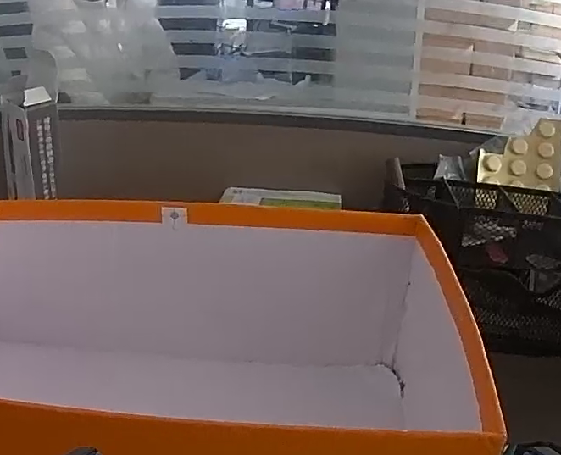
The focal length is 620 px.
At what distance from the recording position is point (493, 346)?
42.8 centimetres

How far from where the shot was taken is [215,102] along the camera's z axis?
50.2cm

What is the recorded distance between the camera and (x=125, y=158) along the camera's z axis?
20.28 inches

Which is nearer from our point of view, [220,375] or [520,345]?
[220,375]

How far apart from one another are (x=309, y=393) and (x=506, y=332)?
15.6cm

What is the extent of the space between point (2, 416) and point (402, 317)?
0.255m

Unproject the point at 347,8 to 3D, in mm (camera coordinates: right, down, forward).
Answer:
(49, -169, 467)

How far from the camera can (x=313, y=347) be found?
395 millimetres

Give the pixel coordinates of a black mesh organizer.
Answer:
(527, 257)

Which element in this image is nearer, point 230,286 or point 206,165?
point 230,286

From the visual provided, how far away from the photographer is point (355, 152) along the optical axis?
0.498 meters

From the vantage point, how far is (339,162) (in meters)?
0.501

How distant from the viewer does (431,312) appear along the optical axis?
0.308 m

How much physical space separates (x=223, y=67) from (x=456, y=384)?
0.335 metres

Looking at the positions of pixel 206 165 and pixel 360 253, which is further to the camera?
pixel 206 165

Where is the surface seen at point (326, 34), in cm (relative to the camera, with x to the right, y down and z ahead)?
(3.4, -15.0, 47.5)

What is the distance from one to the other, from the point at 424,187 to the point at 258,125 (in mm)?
140

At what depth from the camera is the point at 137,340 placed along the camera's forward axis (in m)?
0.399
